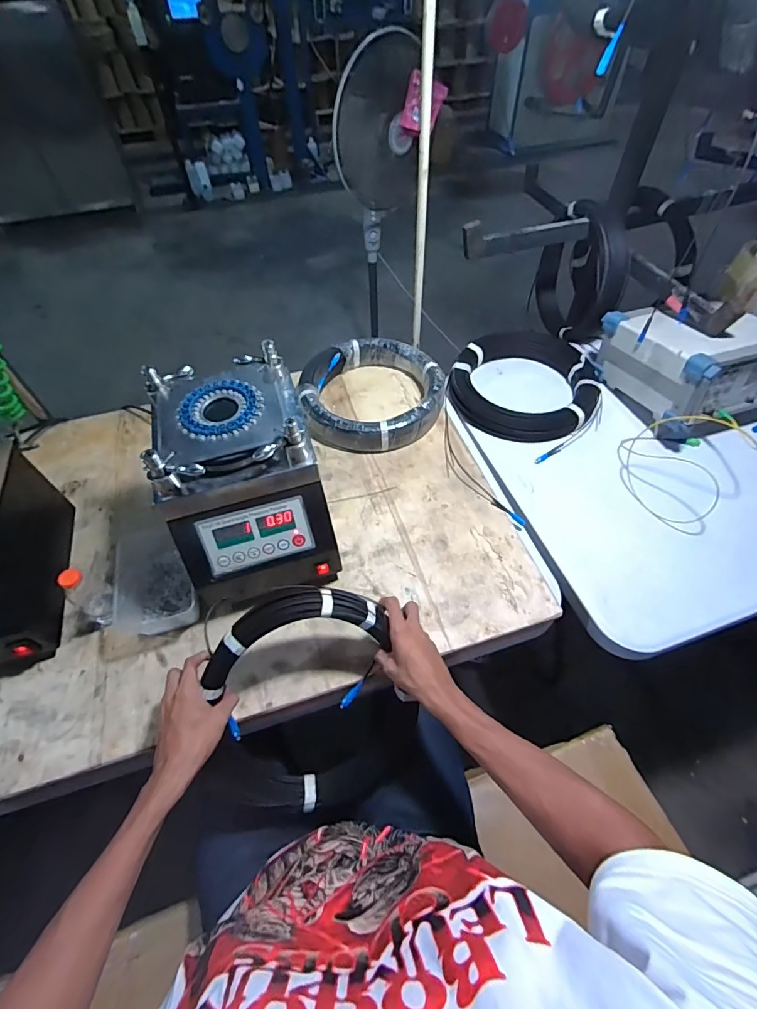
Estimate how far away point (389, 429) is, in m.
0.94
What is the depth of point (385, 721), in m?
0.58
